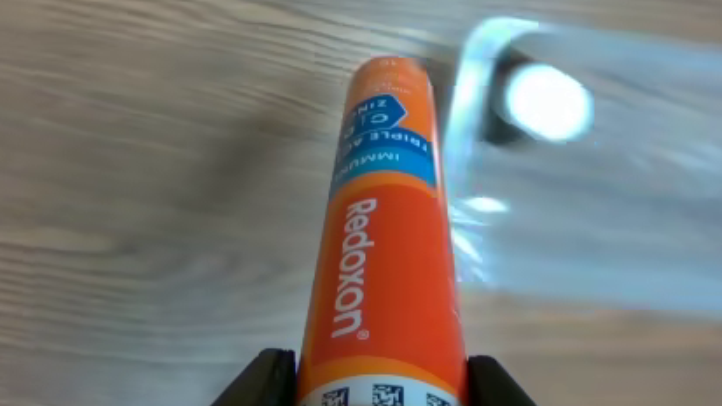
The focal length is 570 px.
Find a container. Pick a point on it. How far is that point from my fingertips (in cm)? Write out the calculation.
Where the fingertips would meet: pixel (369, 379), depth ≈ 9.5 cm
Container: pixel (687, 177), depth ≈ 38.3 cm
Ahead = object depth - fingertip depth = 38.3 - 9.5 = 28.8 cm
Right of the fingertips ≈ 21.3 cm
Down from the fingertips ≈ -3.4 cm
Total distance = √(ahead² + right² + down²) = √(28.8² + 21.3² + (-3.4)²) = 36.0 cm
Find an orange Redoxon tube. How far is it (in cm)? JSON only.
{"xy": [383, 363], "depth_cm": 8.2}
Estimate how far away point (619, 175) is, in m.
0.378
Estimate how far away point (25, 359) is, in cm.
35.8
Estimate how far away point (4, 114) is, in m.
0.334
